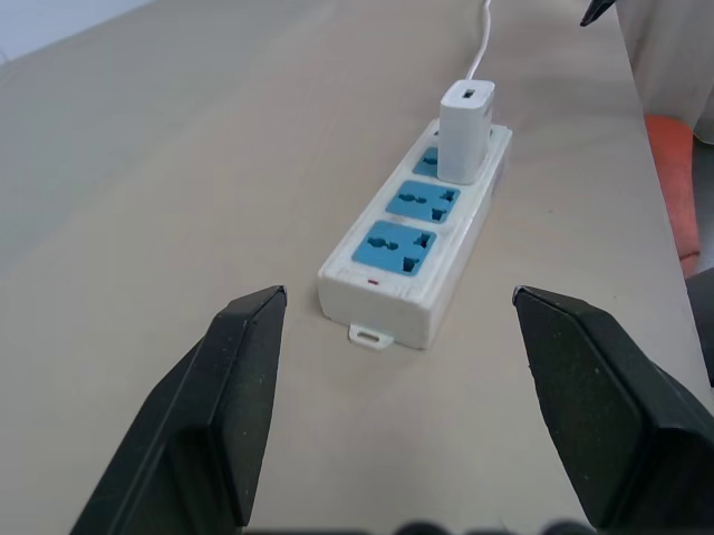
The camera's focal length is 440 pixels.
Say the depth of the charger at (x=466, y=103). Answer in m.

Roughly 0.221 m.

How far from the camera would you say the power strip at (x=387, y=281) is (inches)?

Roughly 7.7 in.

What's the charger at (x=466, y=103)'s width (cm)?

Roughly 2.7 cm.

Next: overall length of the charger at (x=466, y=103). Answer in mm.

Roughly 56 mm.

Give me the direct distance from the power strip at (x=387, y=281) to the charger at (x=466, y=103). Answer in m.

Roughly 0.101 m.

